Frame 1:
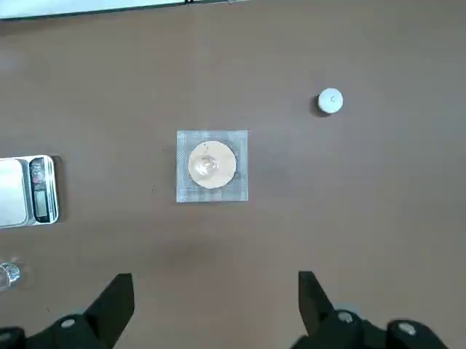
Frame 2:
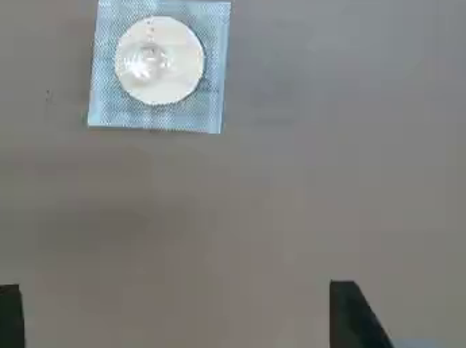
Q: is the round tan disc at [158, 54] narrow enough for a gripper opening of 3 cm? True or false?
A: false
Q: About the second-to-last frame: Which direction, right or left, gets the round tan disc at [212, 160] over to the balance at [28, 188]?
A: left
